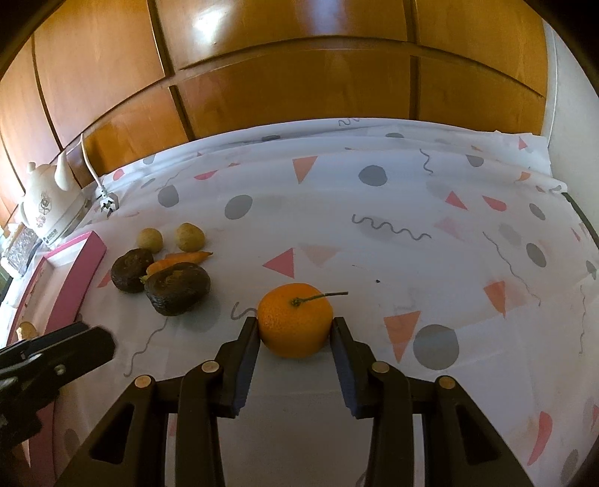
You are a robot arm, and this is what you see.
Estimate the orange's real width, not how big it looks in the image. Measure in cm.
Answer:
3.7cm
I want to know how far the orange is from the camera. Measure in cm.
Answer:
10.3cm
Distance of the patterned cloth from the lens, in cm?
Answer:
14.3cm
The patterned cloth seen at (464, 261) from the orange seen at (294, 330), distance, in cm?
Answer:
14.1cm
